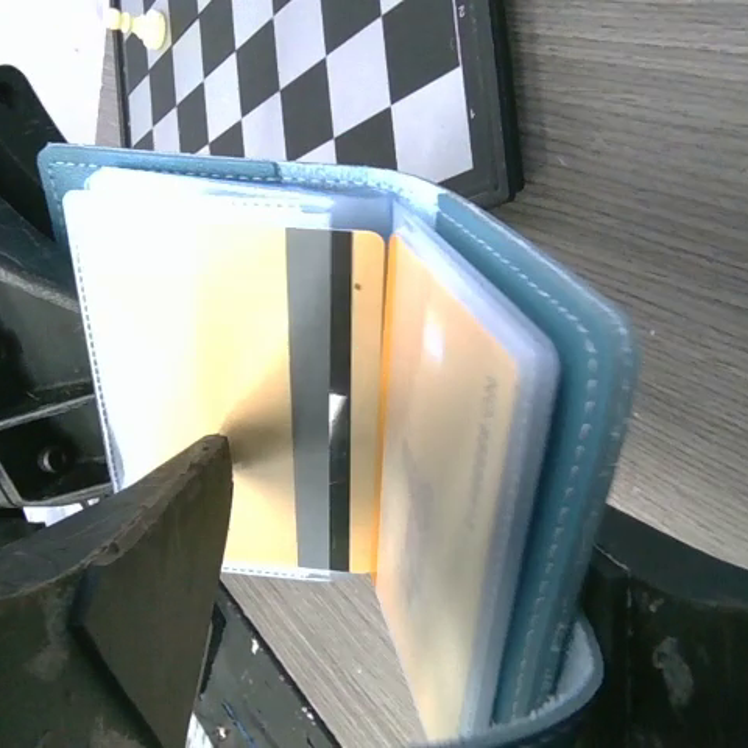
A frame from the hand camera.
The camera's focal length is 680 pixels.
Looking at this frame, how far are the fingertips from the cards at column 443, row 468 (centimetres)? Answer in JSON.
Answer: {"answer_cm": 5.0}
